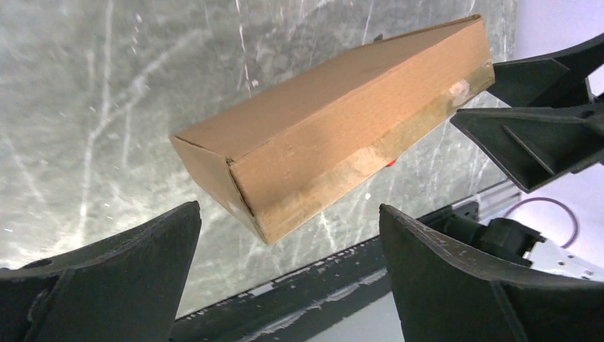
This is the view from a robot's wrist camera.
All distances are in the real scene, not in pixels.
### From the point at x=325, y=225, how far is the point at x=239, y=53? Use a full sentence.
From the point at x=325, y=225 to the point at x=239, y=53 it is 25.4cm.

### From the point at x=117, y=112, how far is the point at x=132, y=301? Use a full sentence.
From the point at x=117, y=112 to the point at x=132, y=301 it is 25.5cm.

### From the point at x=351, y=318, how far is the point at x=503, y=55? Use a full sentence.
From the point at x=351, y=318 to the point at x=503, y=55 it is 59.1cm.

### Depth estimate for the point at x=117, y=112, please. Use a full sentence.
In camera coordinates, the point at x=117, y=112 has a depth of 29.1cm.

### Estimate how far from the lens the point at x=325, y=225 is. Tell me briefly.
Measured from the camera, the point at x=325, y=225 is 44.5cm away.

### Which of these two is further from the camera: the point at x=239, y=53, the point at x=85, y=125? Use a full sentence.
Ranking the point at x=239, y=53 and the point at x=85, y=125 by depth, the farther comes out as the point at x=239, y=53.

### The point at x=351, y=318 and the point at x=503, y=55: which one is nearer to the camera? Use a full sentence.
Of the point at x=351, y=318 and the point at x=503, y=55, the one in front from the camera's view is the point at x=351, y=318.

